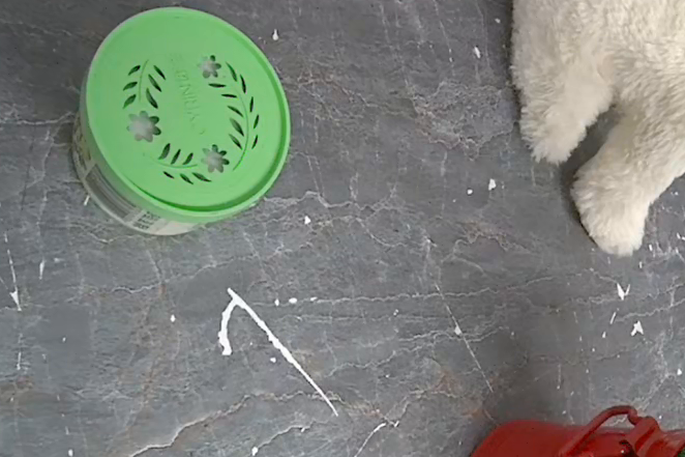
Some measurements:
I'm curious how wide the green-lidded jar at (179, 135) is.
In reality, the green-lidded jar at (179, 135) is 6.8 centimeters wide.
